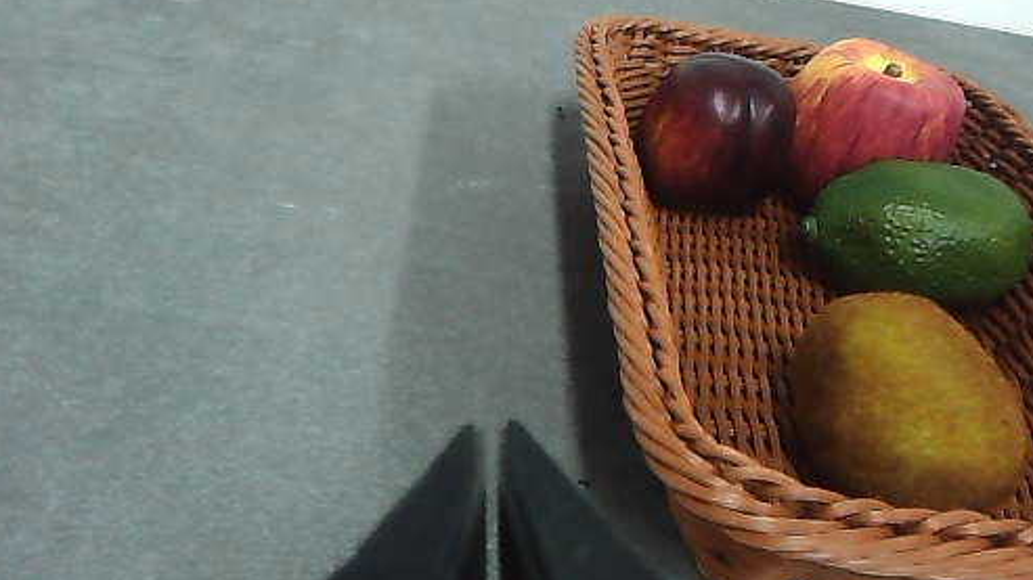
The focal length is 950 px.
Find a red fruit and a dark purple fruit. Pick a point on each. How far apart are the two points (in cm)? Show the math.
Red fruit: pixel (876, 109), depth ~ 38.0 cm
Dark purple fruit: pixel (713, 128), depth ~ 37.2 cm
Difference in the image plane ~ 6.7 cm
Depth difference = 38.0 - 37.2 = 0.8 cm
Total distance = sqrt(difference in the image plane**2 + depth difference**2) = sqrt(6.7**2 + 0.8**2) = 6.7 cm
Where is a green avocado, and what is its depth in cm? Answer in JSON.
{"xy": [922, 229], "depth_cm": 34.0}
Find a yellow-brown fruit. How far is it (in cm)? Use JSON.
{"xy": [908, 398], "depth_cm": 25.8}
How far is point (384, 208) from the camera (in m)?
0.382
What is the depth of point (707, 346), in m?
0.329
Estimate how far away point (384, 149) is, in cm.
42.1
